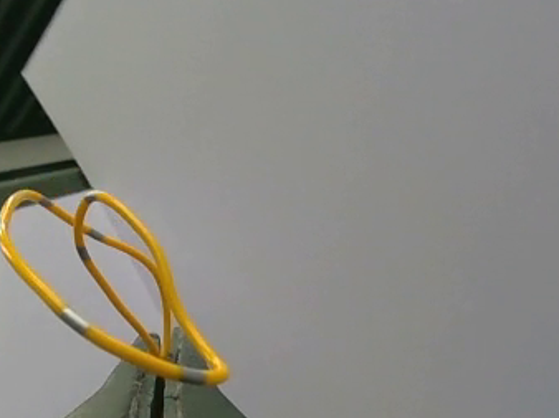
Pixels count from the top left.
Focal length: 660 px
Judging by eye, pixel (x=181, y=164) is 110.1 centimeters from the camera.
Along the camera's viewing axis, pixel (x=526, y=347) is 80.4 centimeters out.
Pixel (x=470, y=152) has a depth from the camera of 79.5 centimeters.
